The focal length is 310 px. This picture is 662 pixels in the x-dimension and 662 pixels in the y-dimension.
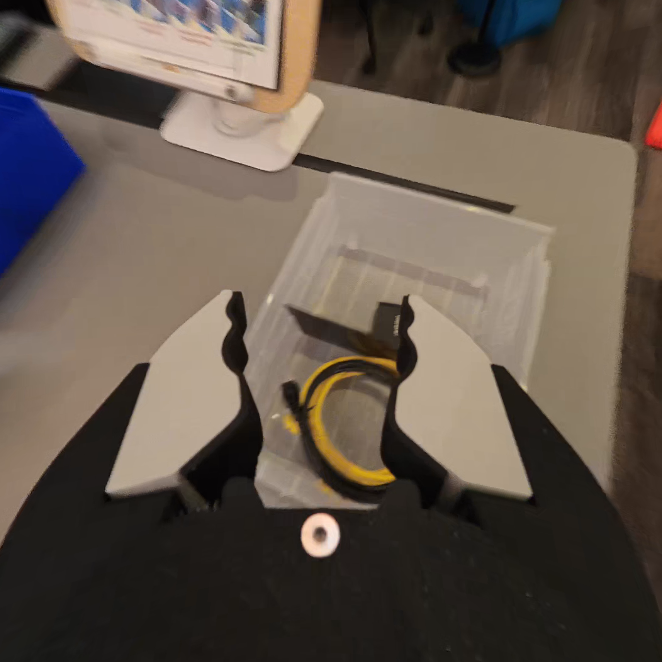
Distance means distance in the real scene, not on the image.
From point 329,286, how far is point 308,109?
1.025 feet

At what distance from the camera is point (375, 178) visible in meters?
0.431

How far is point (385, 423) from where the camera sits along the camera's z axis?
0.079 m

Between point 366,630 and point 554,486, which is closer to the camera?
point 366,630

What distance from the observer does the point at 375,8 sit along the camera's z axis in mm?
1647

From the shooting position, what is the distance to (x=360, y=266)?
388 mm

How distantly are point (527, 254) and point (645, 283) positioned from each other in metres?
1.170

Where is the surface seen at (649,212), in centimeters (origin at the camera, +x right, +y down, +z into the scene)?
(117.3, -44.6, 115.6)

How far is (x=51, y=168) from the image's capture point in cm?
41.9

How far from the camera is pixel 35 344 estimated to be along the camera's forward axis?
0.376m

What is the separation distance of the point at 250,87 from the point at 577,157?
0.436 m

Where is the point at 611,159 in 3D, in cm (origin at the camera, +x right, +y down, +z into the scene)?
(37.9, -23.4, 41.8)

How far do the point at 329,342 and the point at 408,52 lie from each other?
1886 mm

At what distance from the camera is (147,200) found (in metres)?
0.440

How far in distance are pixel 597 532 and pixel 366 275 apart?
345 millimetres

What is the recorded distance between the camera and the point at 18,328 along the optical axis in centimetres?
38.4

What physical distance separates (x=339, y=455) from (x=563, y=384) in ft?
0.808

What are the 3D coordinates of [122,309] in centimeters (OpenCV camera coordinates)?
(-26.3, -3.0, 38.6)

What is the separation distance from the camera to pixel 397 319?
0.339 meters
